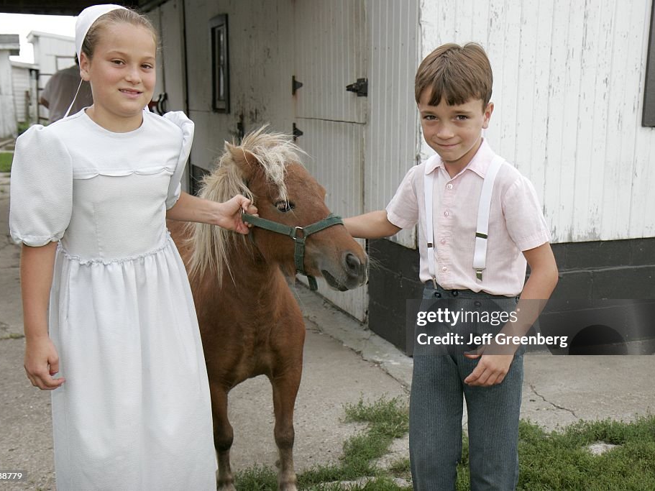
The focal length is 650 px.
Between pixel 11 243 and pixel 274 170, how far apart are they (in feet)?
21.7

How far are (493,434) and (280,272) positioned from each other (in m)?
1.01

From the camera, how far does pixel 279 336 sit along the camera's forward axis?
2590mm

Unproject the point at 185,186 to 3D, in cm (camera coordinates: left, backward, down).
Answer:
(232, -1068, -96)

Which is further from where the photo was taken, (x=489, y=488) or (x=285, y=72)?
(x=285, y=72)

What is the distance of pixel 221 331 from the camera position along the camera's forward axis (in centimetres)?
253

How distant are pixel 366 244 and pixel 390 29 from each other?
1.52 m

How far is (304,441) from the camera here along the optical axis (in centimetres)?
327

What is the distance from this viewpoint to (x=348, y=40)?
15.6 ft

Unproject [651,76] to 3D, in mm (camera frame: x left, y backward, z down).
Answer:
(-2158, -4337, -1127)

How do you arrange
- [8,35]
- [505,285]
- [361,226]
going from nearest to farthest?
1. [505,285]
2. [361,226]
3. [8,35]

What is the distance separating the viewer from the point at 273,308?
2.54 metres

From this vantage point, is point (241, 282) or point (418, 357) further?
point (241, 282)

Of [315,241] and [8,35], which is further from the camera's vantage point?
[8,35]

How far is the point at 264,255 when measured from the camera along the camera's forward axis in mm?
2305

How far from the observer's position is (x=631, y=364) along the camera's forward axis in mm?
4226

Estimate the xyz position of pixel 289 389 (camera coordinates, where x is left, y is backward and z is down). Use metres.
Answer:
(0.16, -2.71, 0.60)

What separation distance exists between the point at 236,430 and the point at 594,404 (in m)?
1.97

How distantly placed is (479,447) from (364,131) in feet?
9.94

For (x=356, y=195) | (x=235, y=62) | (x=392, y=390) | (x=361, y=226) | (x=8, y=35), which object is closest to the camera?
(x=361, y=226)

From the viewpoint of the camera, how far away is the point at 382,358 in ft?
14.2

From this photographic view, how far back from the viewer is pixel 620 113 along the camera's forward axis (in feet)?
14.4

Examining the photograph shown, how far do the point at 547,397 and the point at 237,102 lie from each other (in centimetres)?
518
